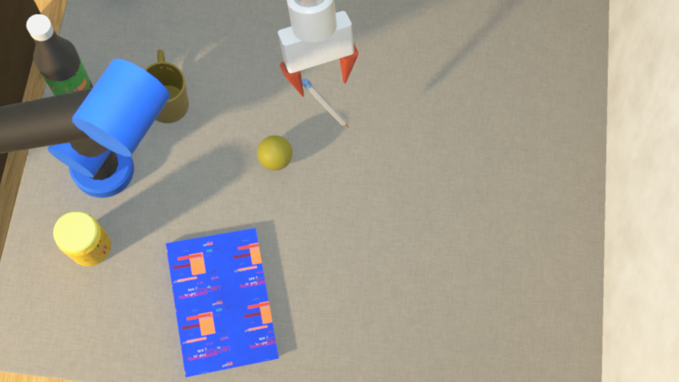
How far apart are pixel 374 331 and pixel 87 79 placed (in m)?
0.592

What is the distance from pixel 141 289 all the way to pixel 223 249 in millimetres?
137

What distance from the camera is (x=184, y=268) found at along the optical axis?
1.123 metres

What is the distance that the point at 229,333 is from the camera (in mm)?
1106

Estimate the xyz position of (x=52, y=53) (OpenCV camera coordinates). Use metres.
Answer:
(-0.397, -0.190, 1.018)

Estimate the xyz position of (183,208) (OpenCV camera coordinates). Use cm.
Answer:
(-24.6, 2.7, 116.3)

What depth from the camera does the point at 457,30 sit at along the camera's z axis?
131.3 cm

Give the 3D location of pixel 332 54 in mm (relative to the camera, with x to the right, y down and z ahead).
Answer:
(-10, -186, 1005)

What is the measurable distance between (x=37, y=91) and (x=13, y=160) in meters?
0.201

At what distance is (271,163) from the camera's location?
1.155 m

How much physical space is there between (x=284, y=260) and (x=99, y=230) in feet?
0.939

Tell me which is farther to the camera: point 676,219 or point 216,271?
point 216,271

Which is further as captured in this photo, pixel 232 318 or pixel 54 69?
pixel 232 318

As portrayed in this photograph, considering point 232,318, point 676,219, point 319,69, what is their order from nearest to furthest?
point 676,219 → point 232,318 → point 319,69

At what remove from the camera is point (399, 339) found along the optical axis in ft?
3.781

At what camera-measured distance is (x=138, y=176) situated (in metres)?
1.166

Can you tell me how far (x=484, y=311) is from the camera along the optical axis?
118.3cm

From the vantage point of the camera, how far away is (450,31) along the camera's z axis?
1310 mm

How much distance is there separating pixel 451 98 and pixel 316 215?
31.9cm

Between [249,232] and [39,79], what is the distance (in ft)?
3.686

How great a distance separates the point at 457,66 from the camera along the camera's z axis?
1.293 metres

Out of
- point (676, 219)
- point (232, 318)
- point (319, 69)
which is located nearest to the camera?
point (676, 219)
